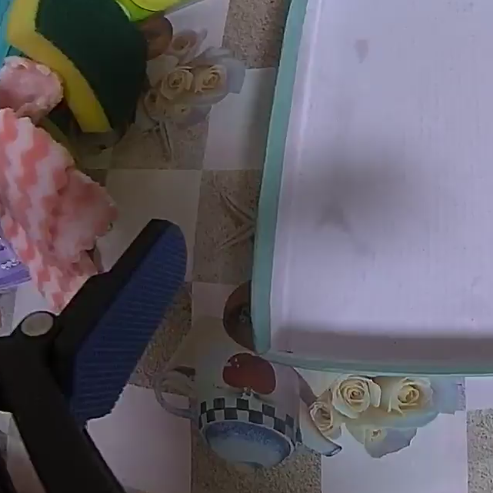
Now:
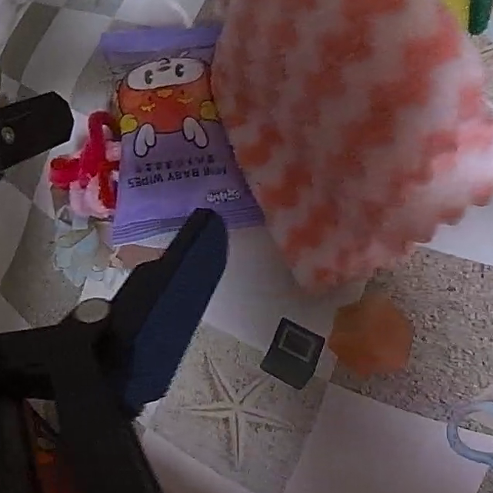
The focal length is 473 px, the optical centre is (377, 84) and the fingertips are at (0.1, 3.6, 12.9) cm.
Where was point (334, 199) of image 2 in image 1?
[47, 251]
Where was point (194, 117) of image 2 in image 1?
out of view
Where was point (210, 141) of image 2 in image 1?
out of view
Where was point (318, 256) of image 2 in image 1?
[51, 286]
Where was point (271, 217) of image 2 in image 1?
[29, 268]
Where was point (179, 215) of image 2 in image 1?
out of view
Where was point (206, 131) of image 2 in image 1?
out of view
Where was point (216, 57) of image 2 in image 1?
out of view
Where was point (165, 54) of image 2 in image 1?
out of view
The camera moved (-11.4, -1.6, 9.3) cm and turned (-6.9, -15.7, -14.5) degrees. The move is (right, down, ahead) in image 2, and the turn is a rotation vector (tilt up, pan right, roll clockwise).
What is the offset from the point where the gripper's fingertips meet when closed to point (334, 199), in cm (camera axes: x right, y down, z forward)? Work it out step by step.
Same point in image 1: (47, 251)
Lens distortion: too large to triangulate
Depth ≈ 13.7 cm
Right of the camera = (x − centre x) × depth / focal length = (334 − 377) × 13.7 / 473 = -1.2 cm
Down from the camera = (y − centre y) × depth / focal length = (199 − 84) × 13.7 / 473 = 3.3 cm
Offset = (right, down, depth) − fingertips = (-1.2, 3.3, 13.7) − (0.1, 3.6, 12.9) = (-1.3, -0.3, 0.8) cm
Is that point where the fingertips would close? maybe
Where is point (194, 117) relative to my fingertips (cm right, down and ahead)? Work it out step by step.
Same point in image 1: out of view, so can't triangulate
Depth ≈ 17.2 cm
Right of the camera ≈ -7.1 cm
Down from the camera ≈ 1.2 cm
Offset = (right, down, depth) − fingertips = (-7.1, 1.2, 17.2) − (0.1, 3.6, 12.9) = (-7.2, -2.4, 4.3) cm
Is that point where the fingertips would close? no
